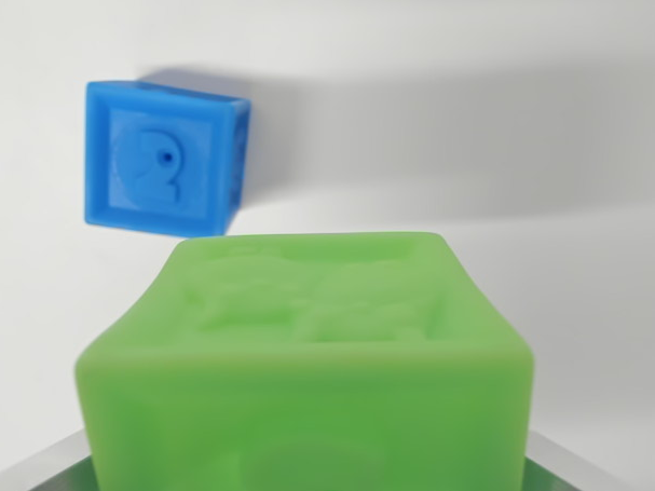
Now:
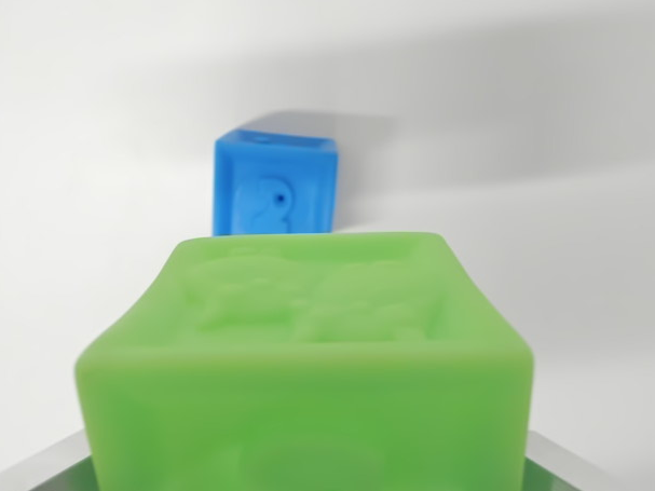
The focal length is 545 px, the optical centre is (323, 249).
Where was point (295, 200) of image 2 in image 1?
[185, 160]
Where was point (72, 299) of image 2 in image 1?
out of view
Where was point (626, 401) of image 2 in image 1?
[569, 413]
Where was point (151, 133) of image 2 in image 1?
[37, 81]
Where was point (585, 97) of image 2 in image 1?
[532, 67]
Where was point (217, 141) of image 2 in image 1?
[90, 84]
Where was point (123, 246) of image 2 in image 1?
[5, 213]
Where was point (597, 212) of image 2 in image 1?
[542, 198]
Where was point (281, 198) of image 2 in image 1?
[168, 156]
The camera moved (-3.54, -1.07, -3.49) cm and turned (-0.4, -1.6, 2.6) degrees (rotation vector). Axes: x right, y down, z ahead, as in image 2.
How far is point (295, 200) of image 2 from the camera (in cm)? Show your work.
Match in image 1: (185, 160)
Lens distortion: small
Corrected for the turn = (185, 160) rotated by (0.4, 1.6, -2.6) degrees = (197, 163)
Shift in x = 197 − 295 = -98 px
Pixels from centre = 197 − 323 = -126 px
Depth = (focal length × move right − pixels from centre × move ahead) / shift = (545 × (-3.54) − (-126) × (-3.49)) / (-98) = (-1929.3 − 439.74) / (-98) = -2369.04 / (-98) = 24.2 cm
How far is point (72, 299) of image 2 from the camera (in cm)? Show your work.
Match in image 1: out of view, so can't triangulate
Estimated depth ≈ 31.3 cm
